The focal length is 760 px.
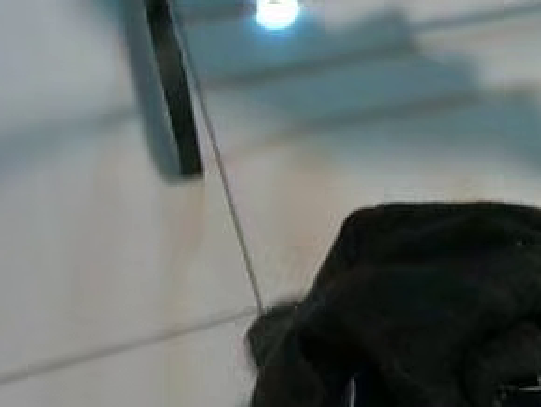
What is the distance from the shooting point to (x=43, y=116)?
0.950 meters

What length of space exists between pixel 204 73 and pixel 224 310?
0.314 meters

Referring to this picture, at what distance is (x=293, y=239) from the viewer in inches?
33.69

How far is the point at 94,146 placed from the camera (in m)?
0.927

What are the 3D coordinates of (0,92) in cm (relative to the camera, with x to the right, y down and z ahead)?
(-31.3, -12.9, 96.8)

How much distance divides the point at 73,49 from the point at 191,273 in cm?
34.0

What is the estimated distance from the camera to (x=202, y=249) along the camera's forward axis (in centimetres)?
85.6

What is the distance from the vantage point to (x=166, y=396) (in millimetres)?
779

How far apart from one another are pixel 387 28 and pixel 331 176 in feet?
0.767

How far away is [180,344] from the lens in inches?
31.70

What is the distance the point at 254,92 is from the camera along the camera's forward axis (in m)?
0.955

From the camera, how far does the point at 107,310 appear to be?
0.827 metres

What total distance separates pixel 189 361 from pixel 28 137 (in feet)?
1.103

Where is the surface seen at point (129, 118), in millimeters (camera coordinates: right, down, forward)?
(-162, -99, 943)
